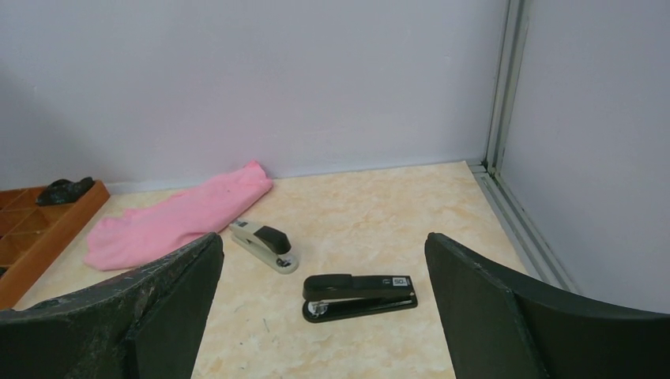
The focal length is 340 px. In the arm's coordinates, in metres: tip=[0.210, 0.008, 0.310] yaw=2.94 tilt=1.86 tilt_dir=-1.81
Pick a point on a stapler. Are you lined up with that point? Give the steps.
Stapler: at (373, 294)
Spot straight below the gripper: below the image
Error right in the image ≈ 0.023 m
Error up in the image ≈ 0.187 m
Image right, in the arm's axes = (cos(yaw), sin(yaw)) = (cos(2.94), sin(2.94)) = (-0.980, 0.200)
Image up, in the arm's axes = (-sin(yaw), cos(yaw)) = (-0.200, -0.980)
Move = error right × image right + error up × image up = 0.023 × (-0.980, 0.200) + 0.187 × (-0.200, -0.980) = (-0.060, -0.179) m
Target = tip + move = (0.210, 0.008) + (-0.060, -0.179) = (0.150, -0.171) m
Distance to move = √((-0.060)² + (-0.179)²) = 0.189 m
Lined up (within 0.02 m)? 0.189 ≥ 0.02, so no
